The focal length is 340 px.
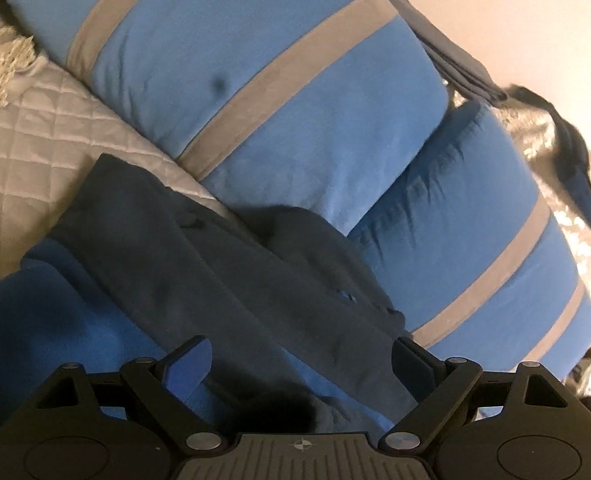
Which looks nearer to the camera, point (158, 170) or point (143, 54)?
point (143, 54)

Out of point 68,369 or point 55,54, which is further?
point 55,54

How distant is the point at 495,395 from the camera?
0.076 m

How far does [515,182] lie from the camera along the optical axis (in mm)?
375

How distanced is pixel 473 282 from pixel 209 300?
0.346 meters

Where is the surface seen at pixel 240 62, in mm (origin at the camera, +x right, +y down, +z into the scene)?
(-52, -168, 281)

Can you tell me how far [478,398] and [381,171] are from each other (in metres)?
0.311

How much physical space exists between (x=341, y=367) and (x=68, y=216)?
26.8 cm

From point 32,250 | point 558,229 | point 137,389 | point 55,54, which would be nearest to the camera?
point 137,389

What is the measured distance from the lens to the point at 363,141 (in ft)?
1.109

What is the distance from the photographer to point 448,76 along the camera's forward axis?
0.408m

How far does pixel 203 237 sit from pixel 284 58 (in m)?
0.185

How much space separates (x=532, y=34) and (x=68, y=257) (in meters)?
0.838

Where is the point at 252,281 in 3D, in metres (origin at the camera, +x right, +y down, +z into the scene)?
(-0.037, 0.035, 0.282)

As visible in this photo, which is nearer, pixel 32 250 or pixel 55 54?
pixel 32 250

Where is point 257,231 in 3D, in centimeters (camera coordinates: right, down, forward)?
(-4.0, -0.9, 35.5)

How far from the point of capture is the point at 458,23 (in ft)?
1.654

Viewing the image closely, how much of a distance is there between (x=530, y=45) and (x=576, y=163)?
0.977 feet

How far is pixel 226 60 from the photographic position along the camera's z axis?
27.8cm

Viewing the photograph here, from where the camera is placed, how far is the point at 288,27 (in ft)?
0.901

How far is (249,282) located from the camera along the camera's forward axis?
0.278m

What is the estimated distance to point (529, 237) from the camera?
39.3 centimetres

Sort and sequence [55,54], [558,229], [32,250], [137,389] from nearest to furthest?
[137,389]
[32,250]
[55,54]
[558,229]
